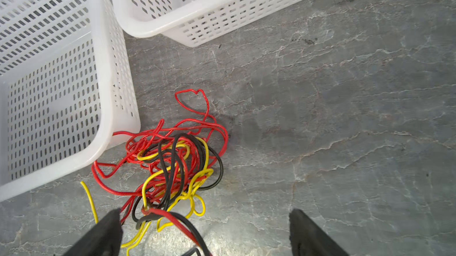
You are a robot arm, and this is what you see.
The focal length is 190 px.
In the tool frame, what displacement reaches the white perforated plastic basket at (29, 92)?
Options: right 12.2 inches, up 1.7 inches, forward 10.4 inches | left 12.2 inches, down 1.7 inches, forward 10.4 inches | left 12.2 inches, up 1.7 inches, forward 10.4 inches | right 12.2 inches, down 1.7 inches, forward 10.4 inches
left 12.2 inches, down 1.7 inches, forward 10.4 inches
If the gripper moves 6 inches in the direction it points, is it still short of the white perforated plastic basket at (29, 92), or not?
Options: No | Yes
Yes
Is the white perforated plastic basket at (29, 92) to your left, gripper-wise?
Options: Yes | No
Yes
